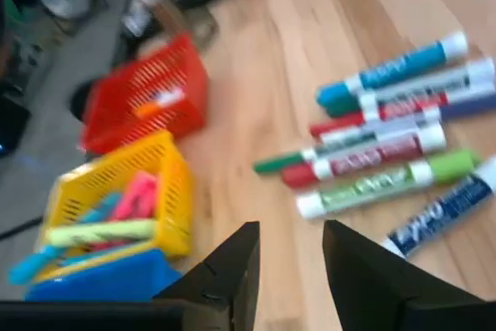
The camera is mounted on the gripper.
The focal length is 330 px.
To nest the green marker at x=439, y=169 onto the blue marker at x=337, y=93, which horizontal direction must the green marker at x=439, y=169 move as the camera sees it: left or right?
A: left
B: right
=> A
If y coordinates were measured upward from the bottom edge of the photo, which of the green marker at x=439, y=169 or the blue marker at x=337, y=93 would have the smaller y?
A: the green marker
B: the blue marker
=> A
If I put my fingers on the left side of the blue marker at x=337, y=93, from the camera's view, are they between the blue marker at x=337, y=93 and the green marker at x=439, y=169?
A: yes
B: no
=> B
